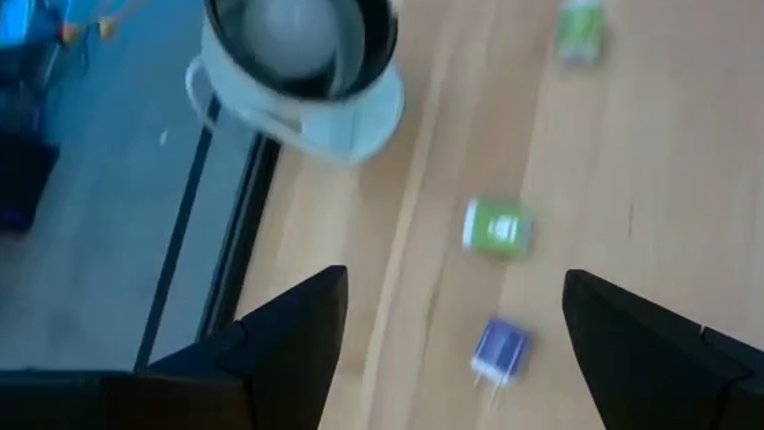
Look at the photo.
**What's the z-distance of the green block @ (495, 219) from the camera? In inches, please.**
Depth: 11.4 in.

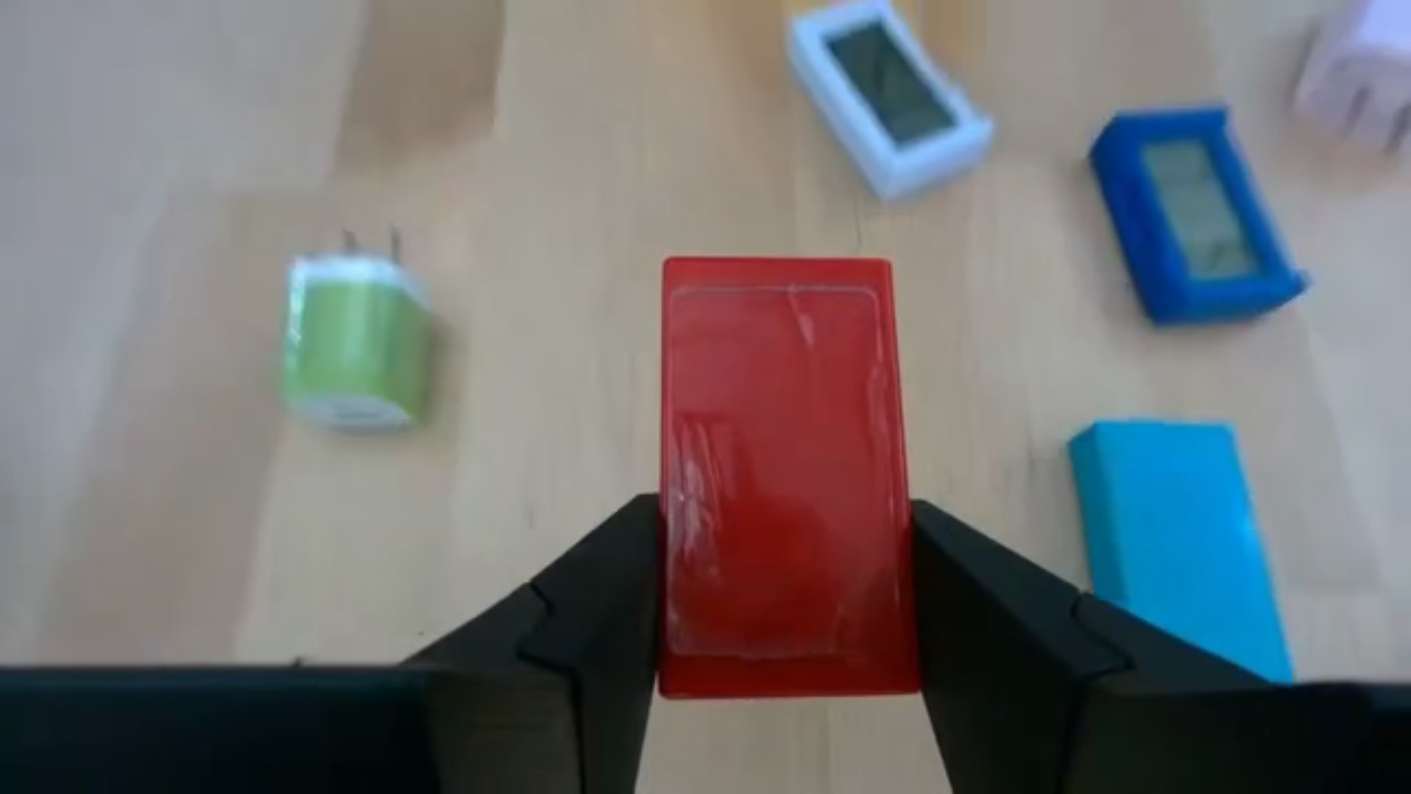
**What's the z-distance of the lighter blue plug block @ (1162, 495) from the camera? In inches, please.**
Depth: 6.6 in.

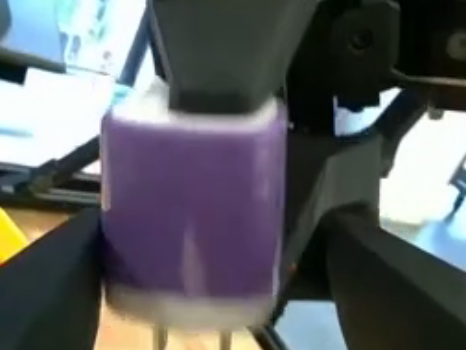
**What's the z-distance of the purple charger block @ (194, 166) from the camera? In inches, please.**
Depth: 3.6 in.

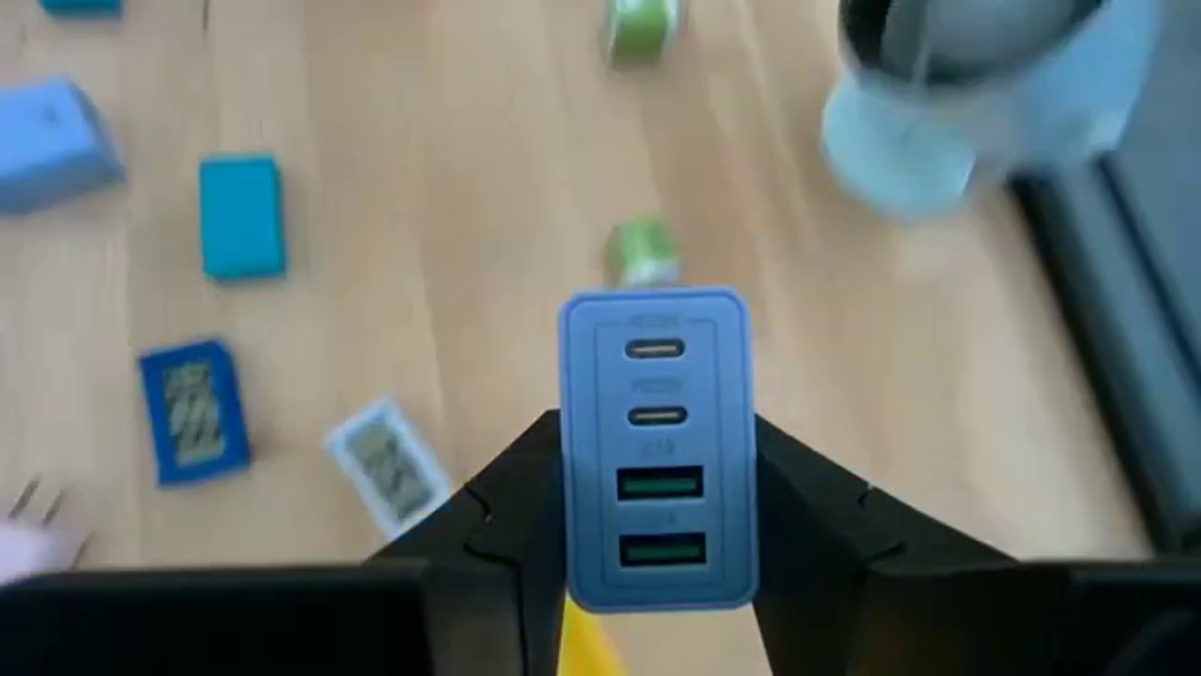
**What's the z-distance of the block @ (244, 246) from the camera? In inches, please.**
Depth: 11.7 in.

